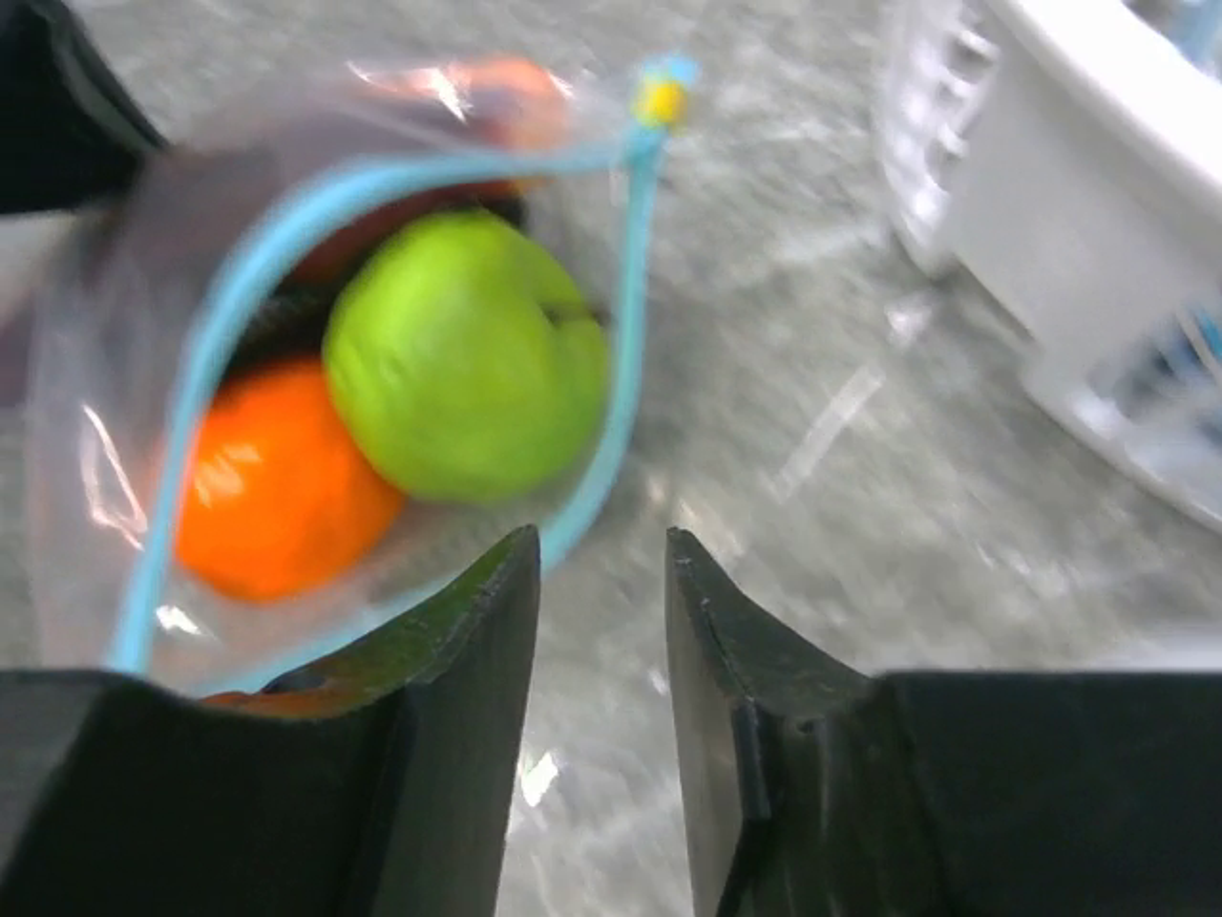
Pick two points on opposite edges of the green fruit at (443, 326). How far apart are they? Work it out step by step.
True size ~ 8.2 cm
Opposite edges: (392, 240), (537, 482)
Size in pixels = sqrt((537 - 392)**2 + (482 - 240)**2) = 282 px
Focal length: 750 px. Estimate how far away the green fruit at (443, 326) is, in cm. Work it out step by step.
Depth = focal length * true size / size in pixels = 750 * 8.2 / 282 = 21.8 cm
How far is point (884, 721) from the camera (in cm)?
3.3
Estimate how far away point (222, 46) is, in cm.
36.2
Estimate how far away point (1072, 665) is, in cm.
24.5
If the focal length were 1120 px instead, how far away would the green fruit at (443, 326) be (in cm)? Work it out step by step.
Depth = focal length * true size / size in pixels = 1120 * 8.2 / 282 = 32.6 cm
